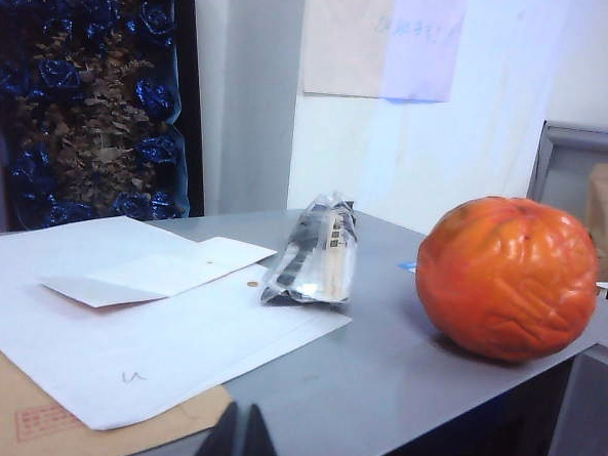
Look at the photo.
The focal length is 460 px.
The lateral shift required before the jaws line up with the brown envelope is 3.2 inches to the left.
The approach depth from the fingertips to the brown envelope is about 1.5 inches.
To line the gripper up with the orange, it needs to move 3.8 inches to the right.
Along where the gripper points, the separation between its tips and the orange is 3.6 inches.
